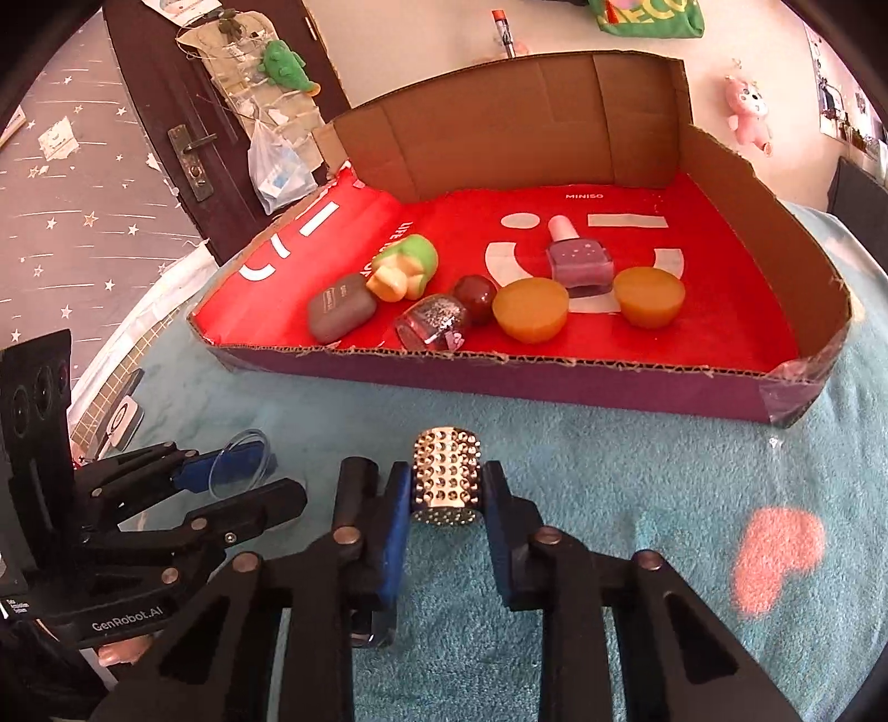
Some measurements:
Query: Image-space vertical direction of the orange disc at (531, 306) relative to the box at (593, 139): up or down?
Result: down
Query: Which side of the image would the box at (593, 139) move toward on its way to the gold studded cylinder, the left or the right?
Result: left
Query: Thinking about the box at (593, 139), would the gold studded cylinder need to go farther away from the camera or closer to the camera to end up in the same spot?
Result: farther
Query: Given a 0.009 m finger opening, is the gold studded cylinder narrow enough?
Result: no
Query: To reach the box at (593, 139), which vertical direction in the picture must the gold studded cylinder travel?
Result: up
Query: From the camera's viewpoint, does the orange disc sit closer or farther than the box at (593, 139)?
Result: closer
